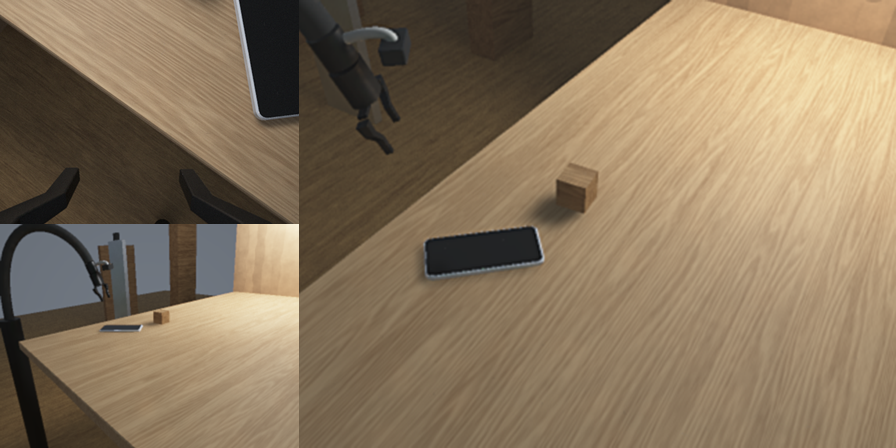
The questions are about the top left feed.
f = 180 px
[request] If I wanted my jaws lined up with the phone seen at (271, 50), how far would I slide sideways?
(A) 16 centimetres to the right
(B) 16 centimetres to the left
[reply] A
[request] Is the phone seen at (271, 50) still farther away than 5 centimetres along the line the tool tip is pointing?
(A) Yes
(B) No
[reply] A
[request] Gripper-frame vertical error to the phone seen at (271, 50)?
(A) 9 centimetres up
(B) 9 centimetres down
[reply] A
